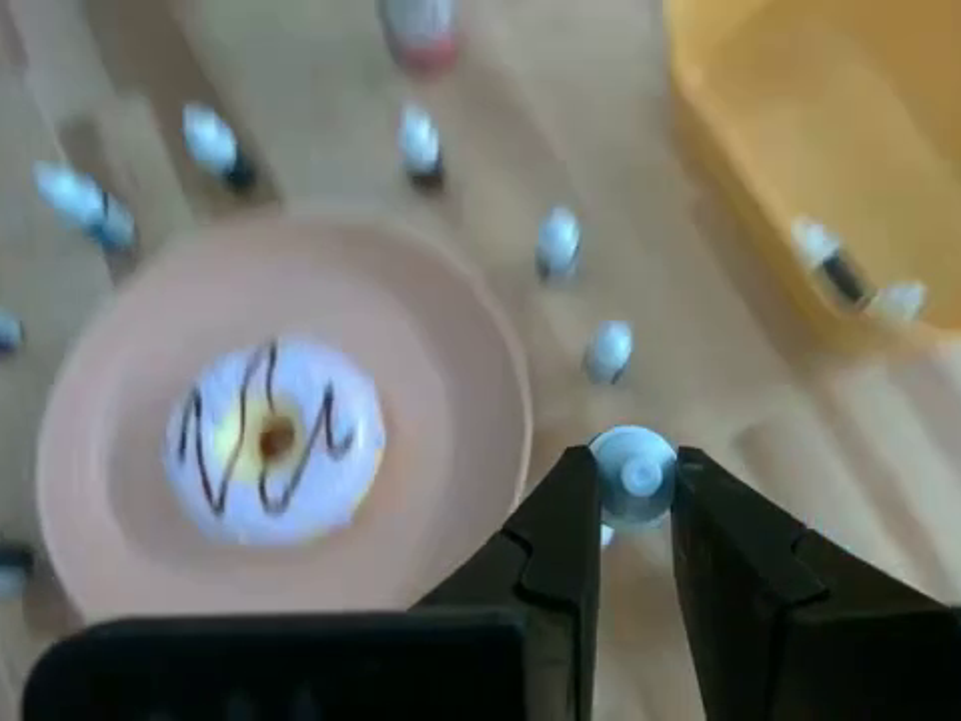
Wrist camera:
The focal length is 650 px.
> Considering only width, is the small bottle located at (x=209, y=133) too wide to pass between fingers opened to 1 cm? (yes/no)
Yes.
> right or left: where does the orange bin located at (x=929, y=153) have to go to get to the tiny white-capped bottle located at (x=609, y=351)?
Left.
> Keeping the small bottle located at (x=209, y=133) where it is, which way must the tiny white-capped bottle located at (x=609, y=351) be moved to reach it, right or left?
Left.
> To reach the tiny white-capped bottle located at (x=609, y=351), which vertical direction in the picture must the small bottle located at (x=209, y=133) travel?
Down.
> Ignoring left and right, is the tiny white-capped bottle located at (x=609, y=351) up or down from the orange bin located at (x=929, y=153) in the picture?
Down.
